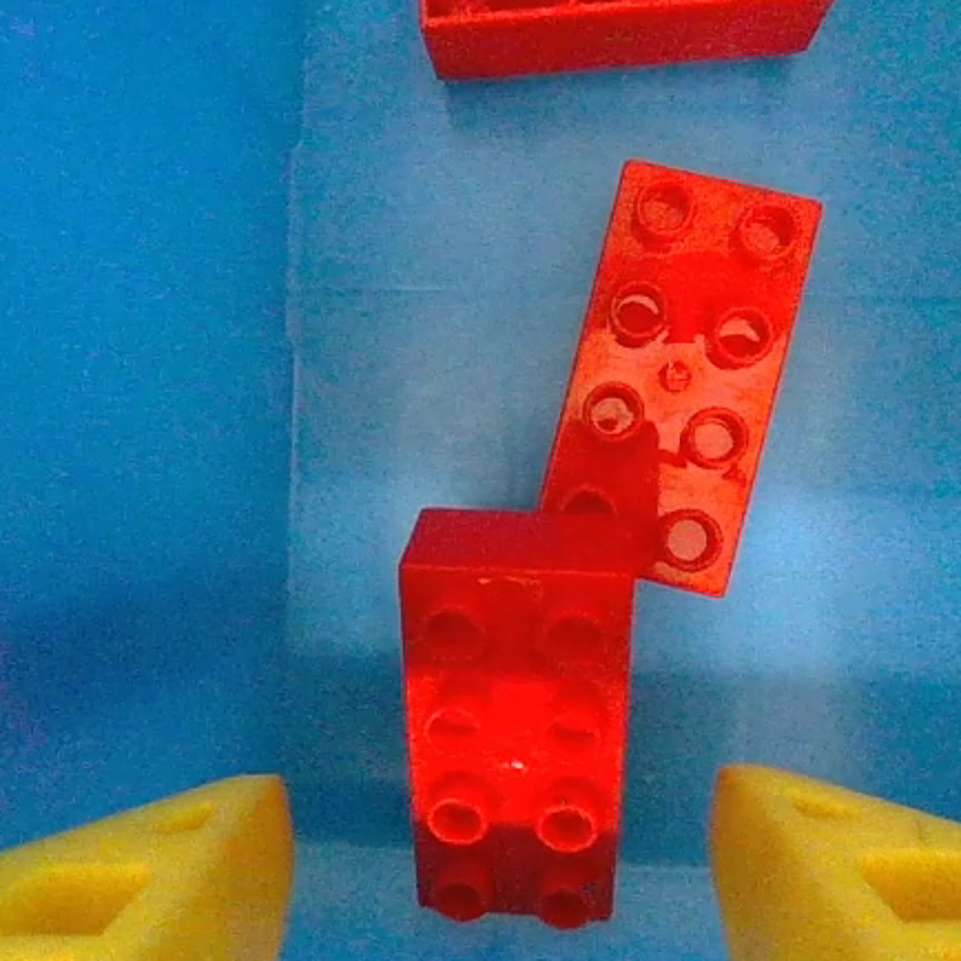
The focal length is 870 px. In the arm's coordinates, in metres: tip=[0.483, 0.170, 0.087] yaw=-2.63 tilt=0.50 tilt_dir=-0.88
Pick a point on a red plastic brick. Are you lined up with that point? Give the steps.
Red plastic brick: at (517, 709)
Going straight down, the gripper lands at: (521, 747)
Error right in the image ≈ -0.001 m
Error up in the image ≈ 0.005 m
Image right, in the arm's axes = (cos(yaw), sin(yaw)) = (cos(-2.63), sin(-2.63)) = (-0.872, -0.490)
Image up, in the arm's axes = (-sin(yaw), cos(yaw)) = (0.490, -0.872)
Move = error right × image right + error up × image up = -0.001 × (-0.872, -0.490) + 0.005 × (0.490, -0.872) = (0.003, -0.004) m
New position = tip + move = (0.483, 0.170) + (0.003, -0.004) = (0.486, 0.166) m
Distance to move = √(0.003² + (-0.004)²) = 0.005 m
Lined up (within 0.02 m)? 0.005 < 0.02, so yes
